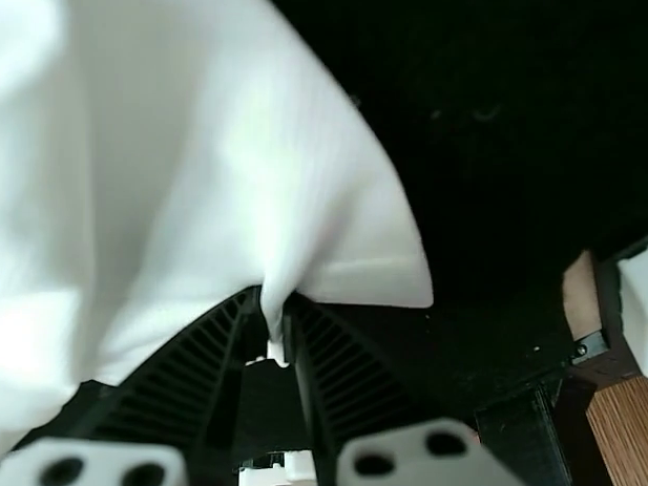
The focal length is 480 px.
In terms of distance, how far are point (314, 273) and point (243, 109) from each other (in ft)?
0.219

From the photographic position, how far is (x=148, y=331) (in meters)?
0.199

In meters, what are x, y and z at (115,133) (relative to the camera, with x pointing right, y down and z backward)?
(-0.062, -0.033, -0.141)

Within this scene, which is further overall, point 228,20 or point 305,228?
point 305,228

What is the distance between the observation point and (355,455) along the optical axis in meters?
0.098

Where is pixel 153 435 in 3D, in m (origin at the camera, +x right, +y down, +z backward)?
(-0.038, 0.043, -0.107)

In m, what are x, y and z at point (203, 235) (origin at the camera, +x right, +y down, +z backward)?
(-0.043, -0.003, -0.169)

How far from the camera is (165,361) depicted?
126 millimetres

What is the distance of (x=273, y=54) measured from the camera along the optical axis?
0.119m

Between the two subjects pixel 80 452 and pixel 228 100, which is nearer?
pixel 80 452

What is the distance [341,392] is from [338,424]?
0.012 metres

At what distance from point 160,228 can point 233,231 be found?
1.06 inches

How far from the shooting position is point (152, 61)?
124 mm

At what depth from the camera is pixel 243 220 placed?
162 millimetres

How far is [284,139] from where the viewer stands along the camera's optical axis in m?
0.137

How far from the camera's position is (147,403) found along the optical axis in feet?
0.373

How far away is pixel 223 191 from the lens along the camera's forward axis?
0.510 feet

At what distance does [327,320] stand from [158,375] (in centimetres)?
5.2

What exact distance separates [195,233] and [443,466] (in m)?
0.112

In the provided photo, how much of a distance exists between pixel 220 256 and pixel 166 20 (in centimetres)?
8.4

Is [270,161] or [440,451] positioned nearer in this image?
[440,451]
